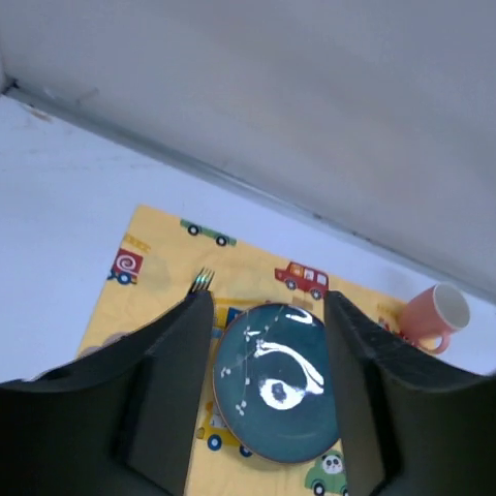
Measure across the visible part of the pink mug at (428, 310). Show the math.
Real size ≈ 8.3 cm
Opposite edges: (414, 298), (453, 332)
Size in pixels = √((453 - 414)² + (332 - 298)²) = 52 px
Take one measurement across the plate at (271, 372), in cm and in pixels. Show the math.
Real size ≈ 20.4 cm
Opposite edges: (261, 304), (283, 462)
Size in pixels = √((283 - 261)² + (462 - 304)²) = 160 px
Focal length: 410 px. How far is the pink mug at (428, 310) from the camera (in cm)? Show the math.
Depth = focal length · real size / size in pixels = 410 · 8.3 / 52 = 65.4 cm
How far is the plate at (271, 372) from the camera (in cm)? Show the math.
Depth = focal length · real size / size in pixels = 410 · 20.4 / 160 = 52.3 cm
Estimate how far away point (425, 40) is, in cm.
47.7
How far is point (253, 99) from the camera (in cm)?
56.8
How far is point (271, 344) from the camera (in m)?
0.576
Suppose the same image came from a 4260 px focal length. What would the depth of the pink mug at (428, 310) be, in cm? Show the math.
Depth = focal length · real size / size in pixels = 4260 · 8.3 / 52 = 680.0 cm
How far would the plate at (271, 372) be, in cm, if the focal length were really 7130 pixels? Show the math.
Depth = focal length · real size / size in pixels = 7130 · 20.4 / 160 = 909.1 cm
